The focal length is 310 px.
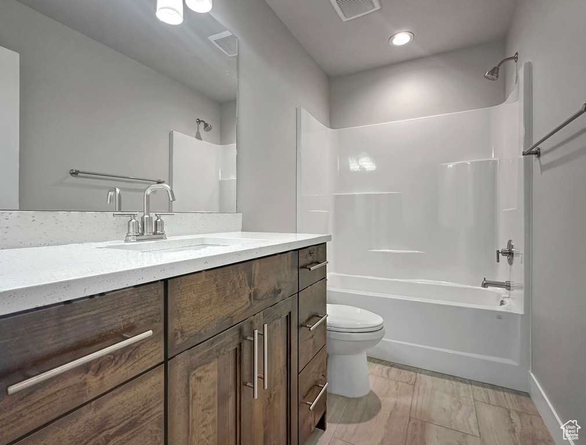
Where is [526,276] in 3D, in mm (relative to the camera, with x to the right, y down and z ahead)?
(1360, 316, 1799)

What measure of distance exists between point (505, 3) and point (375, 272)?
87.3 inches

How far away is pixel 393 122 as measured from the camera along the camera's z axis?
2.85 m

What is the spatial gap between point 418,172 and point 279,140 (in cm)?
138

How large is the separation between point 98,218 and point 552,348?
199 centimetres

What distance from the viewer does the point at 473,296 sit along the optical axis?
244 centimetres

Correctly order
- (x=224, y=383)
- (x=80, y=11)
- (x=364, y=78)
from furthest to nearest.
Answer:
(x=364, y=78) > (x=80, y=11) > (x=224, y=383)

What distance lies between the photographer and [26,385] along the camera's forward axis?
397 mm

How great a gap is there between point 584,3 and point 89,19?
176cm

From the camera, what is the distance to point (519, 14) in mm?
2021

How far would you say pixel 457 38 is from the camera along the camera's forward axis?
2471mm

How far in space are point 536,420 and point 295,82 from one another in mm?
2539

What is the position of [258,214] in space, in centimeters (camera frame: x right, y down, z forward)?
(-21, -5, 192)

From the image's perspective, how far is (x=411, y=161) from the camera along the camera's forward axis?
280cm

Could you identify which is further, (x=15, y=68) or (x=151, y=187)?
(x=151, y=187)

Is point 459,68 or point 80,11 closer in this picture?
point 80,11

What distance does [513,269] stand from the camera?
210 centimetres

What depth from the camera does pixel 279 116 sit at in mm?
2129

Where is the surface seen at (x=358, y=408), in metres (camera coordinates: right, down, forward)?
(0.34, 0.97, 1.62)

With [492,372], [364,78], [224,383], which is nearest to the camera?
[224,383]

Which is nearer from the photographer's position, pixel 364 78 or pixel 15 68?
pixel 15 68

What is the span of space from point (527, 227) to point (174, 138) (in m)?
1.96

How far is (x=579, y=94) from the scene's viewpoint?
3.85 ft
